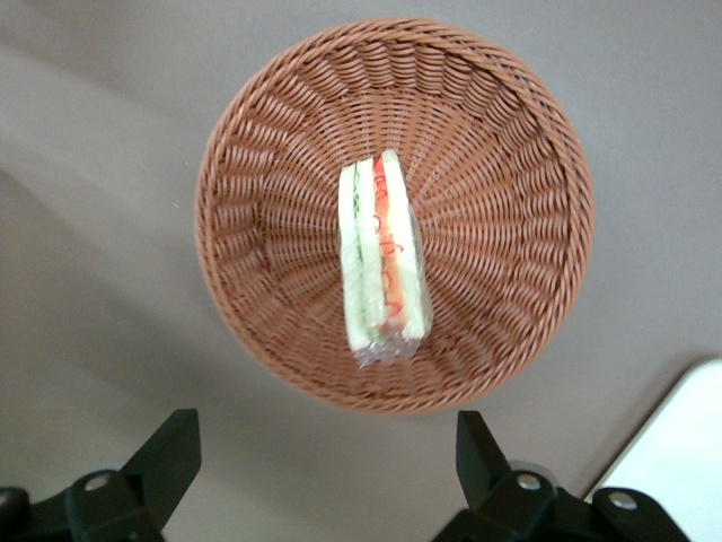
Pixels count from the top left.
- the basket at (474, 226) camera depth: 13.8 inches
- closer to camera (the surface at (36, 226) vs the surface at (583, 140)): the surface at (583, 140)
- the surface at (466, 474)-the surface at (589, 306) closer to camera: the surface at (466, 474)
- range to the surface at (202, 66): 14.0 inches
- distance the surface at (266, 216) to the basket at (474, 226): 6.8 inches
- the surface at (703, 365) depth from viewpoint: 14.8 inches
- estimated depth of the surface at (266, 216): 14.7 inches
